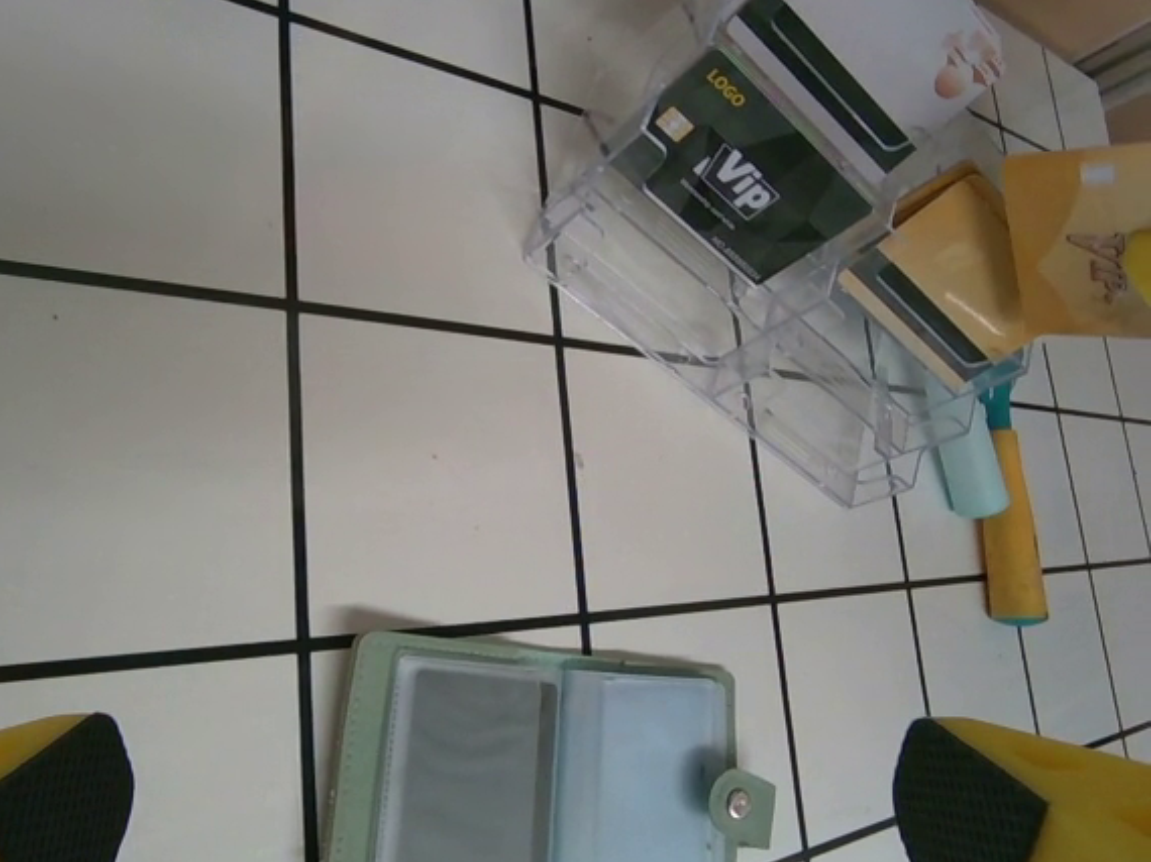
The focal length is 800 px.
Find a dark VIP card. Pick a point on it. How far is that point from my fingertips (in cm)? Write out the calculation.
Where the fingertips would meet: pixel (512, 753), depth ≈ 9.4 cm
Dark VIP card: pixel (717, 156), depth ≈ 27.8 cm
Ahead = object depth − fingertip depth = 27.8 − 9.4 = 18.4 cm
Right of the fingertips ≈ 7.4 cm
Down from the fingertips ≈ -14.1 cm
Distance = √(ahead² + right² + down²) = √(18.4² + 7.4² + (-14.1)²) = 24.3 cm
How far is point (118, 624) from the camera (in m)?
0.198
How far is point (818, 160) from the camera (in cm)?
27.4
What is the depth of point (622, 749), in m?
0.263
